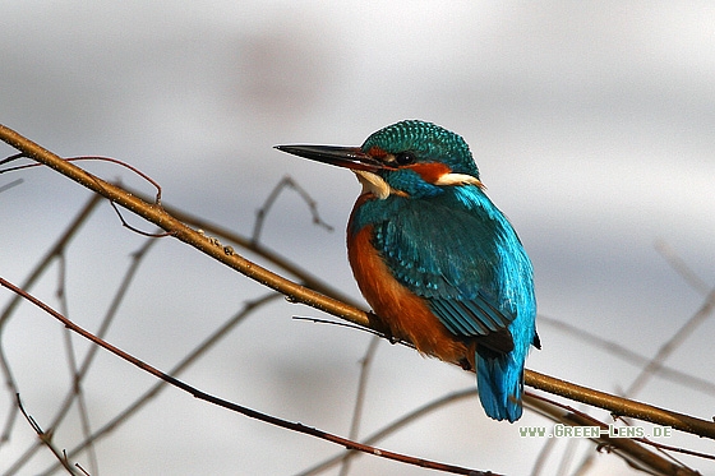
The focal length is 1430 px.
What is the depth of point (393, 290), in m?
0.558
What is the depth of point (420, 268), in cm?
55.7
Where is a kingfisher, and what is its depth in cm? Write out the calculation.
Location: (439, 255)
Edges: (373, 135), (521, 414)
Span in pixels = √((521 − 373)² + (414 − 135)²) = 316 px
True span ≈ 12.4 cm
Depth = focal length × true span ÷ span in pixels = 1430 × 12.4 ÷ 316 = 56.1 cm
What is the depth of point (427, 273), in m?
0.556
